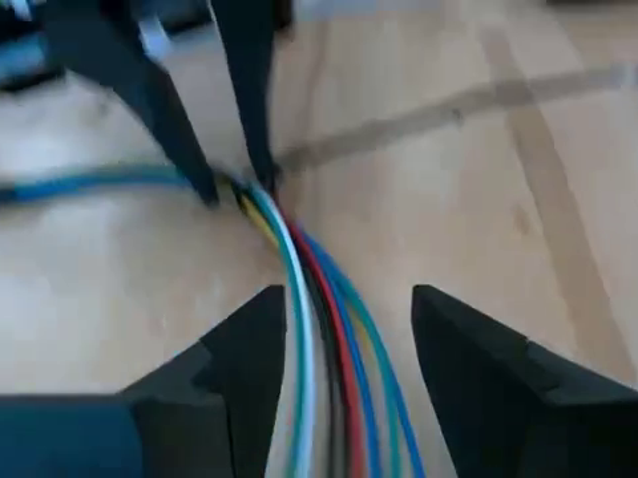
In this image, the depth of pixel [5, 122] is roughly 11.0 in.
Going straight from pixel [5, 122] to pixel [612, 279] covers 13.7 in.
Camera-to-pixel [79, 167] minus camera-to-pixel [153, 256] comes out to 2.0 in.
